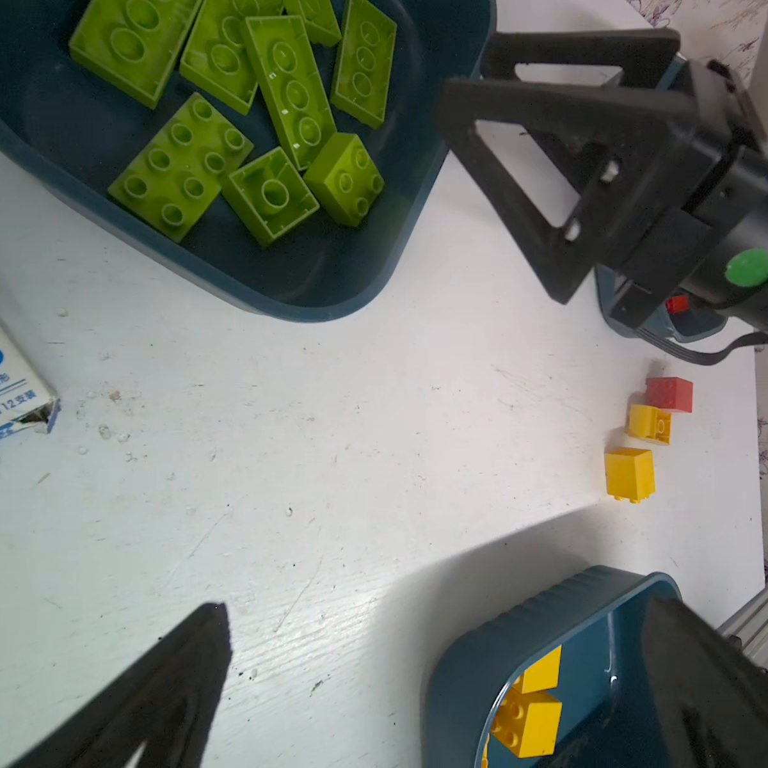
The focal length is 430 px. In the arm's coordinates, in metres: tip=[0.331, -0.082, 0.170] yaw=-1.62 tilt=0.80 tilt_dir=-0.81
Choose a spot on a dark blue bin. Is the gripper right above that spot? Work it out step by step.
Dark blue bin: pixel (63, 123)
Spot straight below the gripper: (256, 506)
Error right in the image ≈ -0.084 m
Error up in the image ≈ 0.158 m
Image right, in the arm's axes = (cos(yaw), sin(yaw)) = (cos(-1.62), sin(-1.62)) = (-0.049, -0.999)
Image up, in the arm's axes = (-sin(yaw), cos(yaw)) = (0.999, -0.049)
Move = error right * image right + error up * image up = -0.084 * (-0.049, -0.999) + 0.158 * (0.999, -0.049) = (0.162, 0.076) m
Target = tip + move = (0.331, -0.082) + (0.162, 0.076) = (0.493, -0.006) m
Length of the move = sqrt(0.162^2 + 0.076^2) = 0.179 m
Lined up (within 0.02 m)? 0.179 >= 0.02, so no
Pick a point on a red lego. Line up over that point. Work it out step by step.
Red lego: pixel (669, 393)
Spot straight below the gripper: (256, 506)
Error right in the image ≈ 0.397 m
Error up in the image ≈ 0.064 m
Image right, in the arm's axes = (cos(yaw), sin(yaw)) = (cos(-1.62), sin(-1.62)) = (-0.049, -0.999)
Image up, in the arm's axes = (-sin(yaw), cos(yaw)) = (0.999, -0.049)
Move = error right * image right + error up * image up = 0.397 * (-0.049, -0.999) + 0.064 * (0.999, -0.049) = (0.044, -0.400) m
Target = tip + move = (0.331, -0.082) + (0.044, -0.400) = (0.375, -0.482) m
Length of the move = sqrt(0.044^2 + (-0.400)^2) = 0.402 m
Already lined up (within 0.02 m)? 0.402 >= 0.02, so no
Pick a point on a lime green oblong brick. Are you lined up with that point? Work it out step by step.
Lime green oblong brick: pixel (170, 182)
Spot straight below the gripper: (256, 506)
Error right in the image ≈ -0.046 m
Error up in the image ≈ 0.144 m
Image right, in the arm's axes = (cos(yaw), sin(yaw)) = (cos(-1.62), sin(-1.62)) = (-0.049, -0.999)
Image up, in the arm's axes = (-sin(yaw), cos(yaw)) = (0.999, -0.049)
Move = error right * image right + error up * image up = -0.046 * (-0.049, -0.999) + 0.144 * (0.999, -0.049) = (0.146, 0.039) m
Target = tip + move = (0.331, -0.082) + (0.146, 0.039) = (0.477, -0.043) m
Length of the move = sqrt(0.146^2 + 0.039^2) = 0.151 m
Lined up (within 0.02 m)? 0.151 >= 0.02, so no
